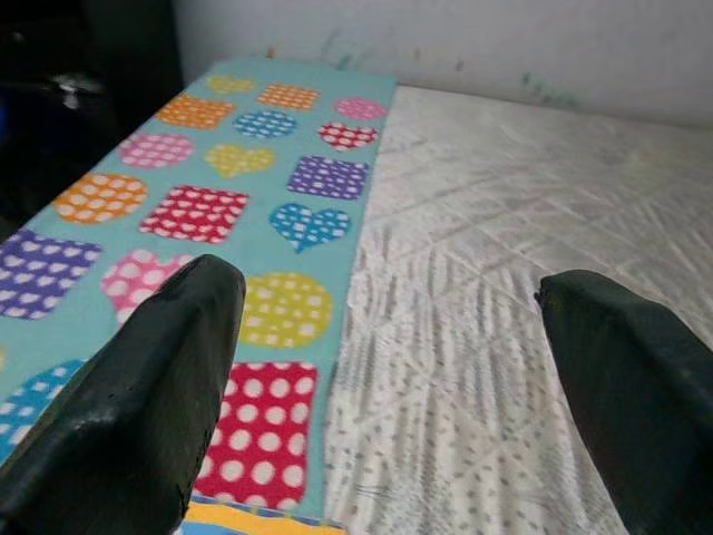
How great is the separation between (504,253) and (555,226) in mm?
143

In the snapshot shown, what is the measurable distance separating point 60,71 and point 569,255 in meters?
1.105

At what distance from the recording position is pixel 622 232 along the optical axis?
783 mm

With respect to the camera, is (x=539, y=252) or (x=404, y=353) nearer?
(x=404, y=353)

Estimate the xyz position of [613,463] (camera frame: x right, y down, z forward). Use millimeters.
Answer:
(43, 33, 76)

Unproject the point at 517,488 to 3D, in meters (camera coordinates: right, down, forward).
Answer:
(0.147, 0.205, 0.417)

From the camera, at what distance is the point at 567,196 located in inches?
34.12

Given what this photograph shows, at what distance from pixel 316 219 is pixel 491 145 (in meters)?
0.502

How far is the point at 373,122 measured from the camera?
3.402ft

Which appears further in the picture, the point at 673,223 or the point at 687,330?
the point at 673,223

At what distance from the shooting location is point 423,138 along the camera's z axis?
1.004 m

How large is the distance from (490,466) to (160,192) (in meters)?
0.617

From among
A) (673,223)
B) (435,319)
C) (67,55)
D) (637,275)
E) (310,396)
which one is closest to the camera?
(310,396)

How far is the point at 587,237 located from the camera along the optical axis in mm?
760

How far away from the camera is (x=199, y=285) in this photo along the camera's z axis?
0.080 m

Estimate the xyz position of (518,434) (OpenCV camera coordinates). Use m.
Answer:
(0.163, 0.172, 0.460)

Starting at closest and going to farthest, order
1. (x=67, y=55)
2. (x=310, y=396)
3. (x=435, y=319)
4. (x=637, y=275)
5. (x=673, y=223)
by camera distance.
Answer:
(x=310, y=396), (x=435, y=319), (x=637, y=275), (x=673, y=223), (x=67, y=55)

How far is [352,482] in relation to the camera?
0.409 meters

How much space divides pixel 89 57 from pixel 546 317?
46.10 inches

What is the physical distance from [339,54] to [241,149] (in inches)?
22.43

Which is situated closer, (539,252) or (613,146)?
(539,252)

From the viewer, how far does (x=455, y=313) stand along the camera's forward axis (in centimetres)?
58.8

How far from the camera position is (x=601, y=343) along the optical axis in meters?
0.079
